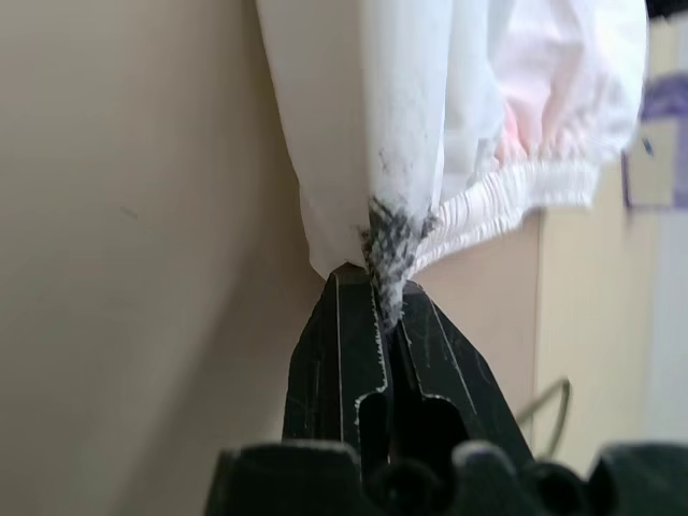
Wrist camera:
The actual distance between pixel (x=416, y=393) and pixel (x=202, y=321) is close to 1.8 inches.
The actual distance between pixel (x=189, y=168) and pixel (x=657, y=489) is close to 3.3 inches.
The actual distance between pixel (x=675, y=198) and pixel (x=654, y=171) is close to 1.2 inches.
